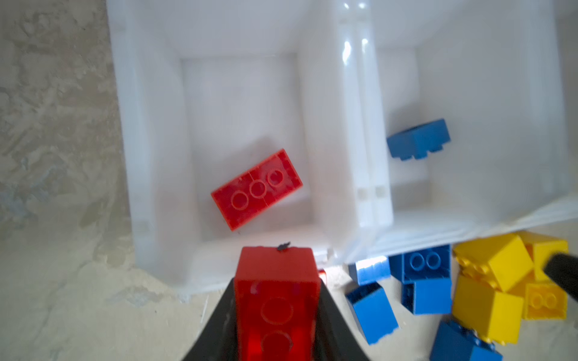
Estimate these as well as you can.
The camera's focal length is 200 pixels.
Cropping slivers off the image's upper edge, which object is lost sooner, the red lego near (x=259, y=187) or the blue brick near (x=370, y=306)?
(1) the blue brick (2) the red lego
(2)
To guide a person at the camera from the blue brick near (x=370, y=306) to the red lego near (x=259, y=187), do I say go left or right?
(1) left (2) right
(1)
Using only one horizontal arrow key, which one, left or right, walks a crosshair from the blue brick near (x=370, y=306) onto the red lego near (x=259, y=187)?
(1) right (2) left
(2)
